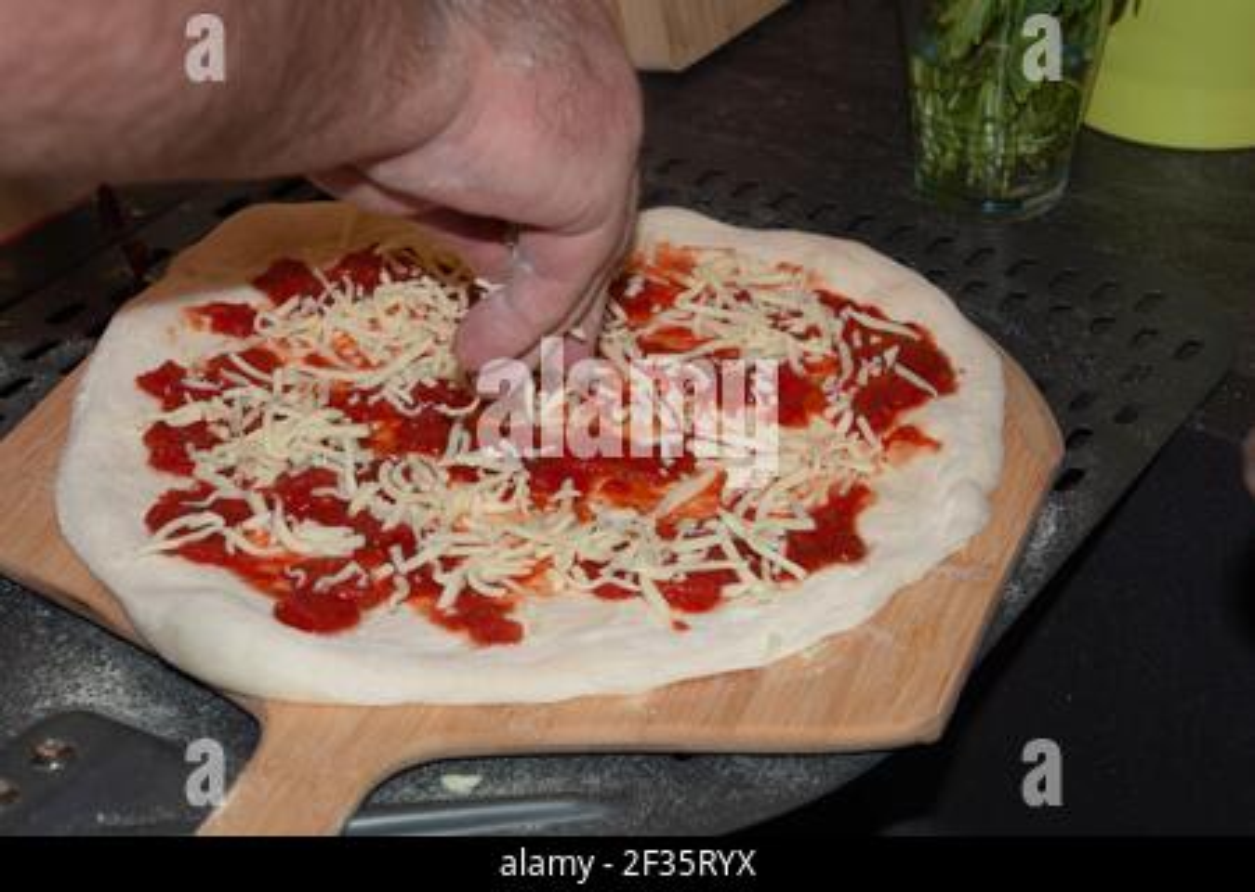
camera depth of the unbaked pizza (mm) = 874
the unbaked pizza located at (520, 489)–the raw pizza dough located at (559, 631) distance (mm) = 67
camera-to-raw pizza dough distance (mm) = 825
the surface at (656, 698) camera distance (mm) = 802
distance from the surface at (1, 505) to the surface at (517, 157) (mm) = 230
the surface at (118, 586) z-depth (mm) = 835
